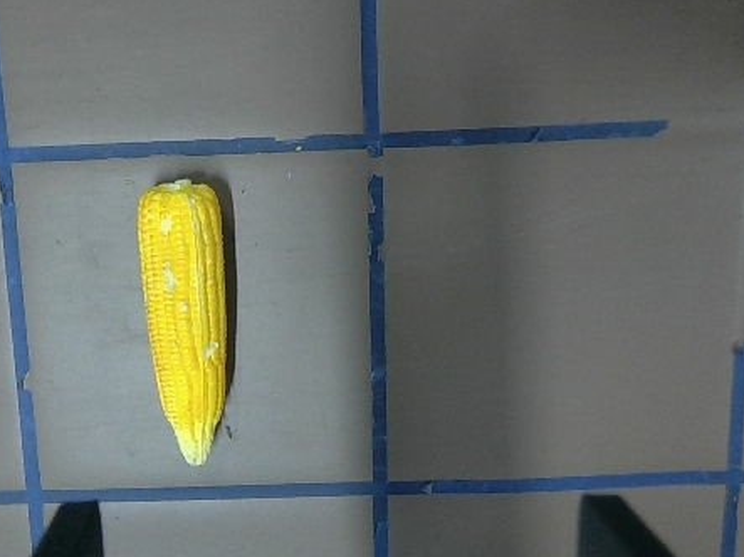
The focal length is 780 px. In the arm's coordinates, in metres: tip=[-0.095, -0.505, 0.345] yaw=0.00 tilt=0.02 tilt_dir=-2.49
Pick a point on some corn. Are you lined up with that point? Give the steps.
Corn: at (180, 242)
Where the gripper would land: (305, 258)
Offset right in the image ~ -0.074 m
Offset up in the image ~ 0.018 m
Image right, in the arm's axes = (cos(yaw), sin(yaw)) = (cos(0.00), sin(0.00)) = (1.000, 0.000)
Image up, in the arm's axes = (-sin(yaw), cos(yaw)) = (0.000, 1.000)
Move = offset right * image right + offset up * image up = -0.074 * (1.000, 0.000) + 0.018 * (0.000, 1.000) = (-0.074, 0.018) m
Goal = tip + move = (-0.095, -0.505) + (-0.074, 0.018) = (-0.169, -0.487) m
Length of the move = sqrt((-0.074)**2 + 0.018**2) = 0.076 m
Lined up (within 0.02 m)? 0.076 >= 0.02, so no
